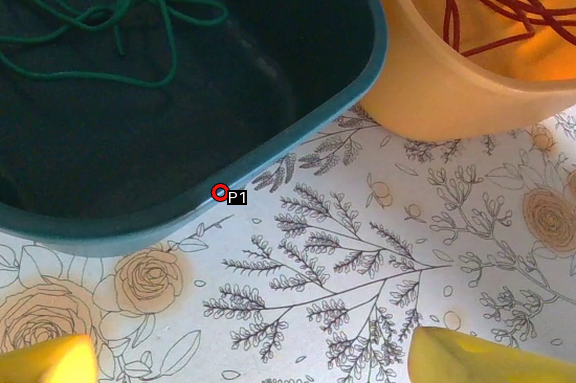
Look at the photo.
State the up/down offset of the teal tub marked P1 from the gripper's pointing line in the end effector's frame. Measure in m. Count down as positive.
-0.027
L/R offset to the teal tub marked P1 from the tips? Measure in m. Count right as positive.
-0.008
